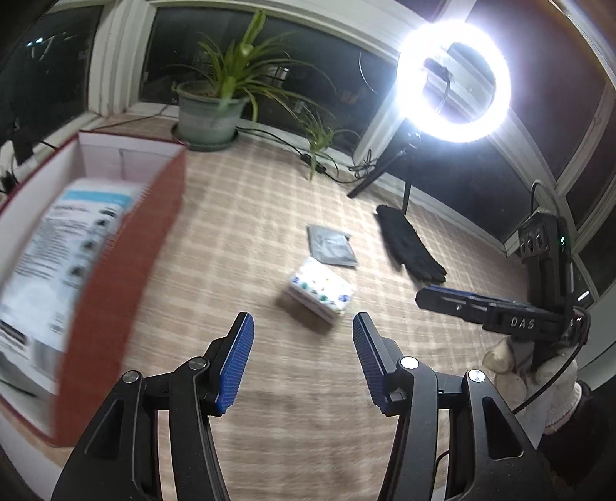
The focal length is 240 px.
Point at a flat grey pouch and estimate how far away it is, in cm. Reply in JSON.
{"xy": [332, 251], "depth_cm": 34.8}
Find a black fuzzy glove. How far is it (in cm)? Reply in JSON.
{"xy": [410, 243], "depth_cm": 43.6}
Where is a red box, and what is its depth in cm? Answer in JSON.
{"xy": [116, 266], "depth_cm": 13.3}
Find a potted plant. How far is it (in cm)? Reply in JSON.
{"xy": [210, 112], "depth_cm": 34.2}
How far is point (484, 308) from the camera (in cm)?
12.9
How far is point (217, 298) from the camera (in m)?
0.243
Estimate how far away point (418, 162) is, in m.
0.597
